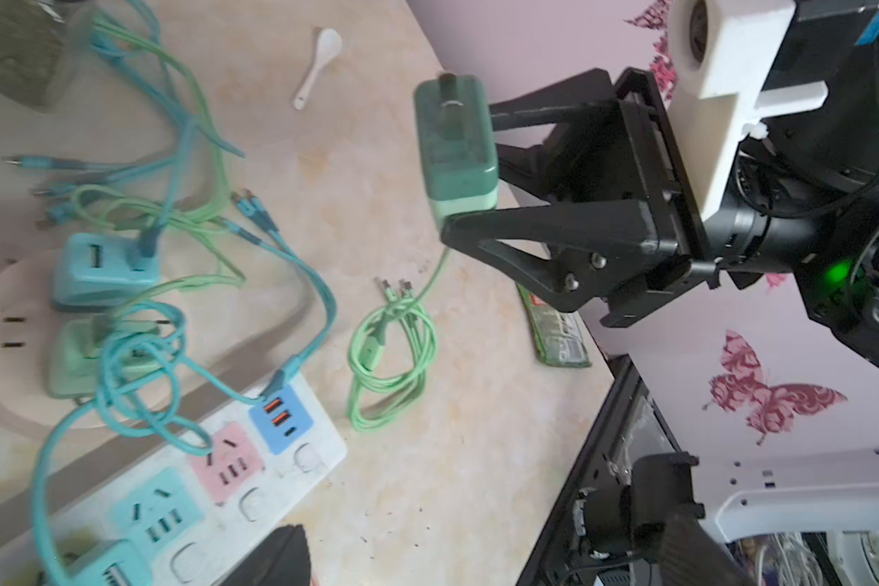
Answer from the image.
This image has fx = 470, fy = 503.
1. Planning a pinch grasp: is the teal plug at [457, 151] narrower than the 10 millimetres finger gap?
nope
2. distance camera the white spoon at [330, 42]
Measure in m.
0.540
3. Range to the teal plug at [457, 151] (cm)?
16.2
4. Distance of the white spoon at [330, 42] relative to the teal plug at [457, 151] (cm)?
46.4
